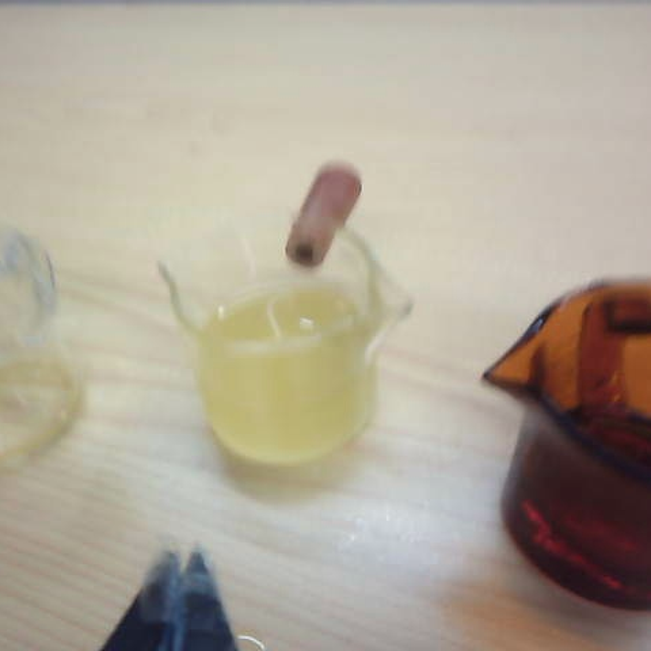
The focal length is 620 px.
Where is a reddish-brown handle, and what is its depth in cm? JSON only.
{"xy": [335, 189], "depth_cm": 22.6}
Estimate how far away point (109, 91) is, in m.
0.430
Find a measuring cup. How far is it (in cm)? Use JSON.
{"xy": [286, 335], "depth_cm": 23.6}
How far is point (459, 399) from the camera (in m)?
0.203
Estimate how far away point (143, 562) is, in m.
0.177
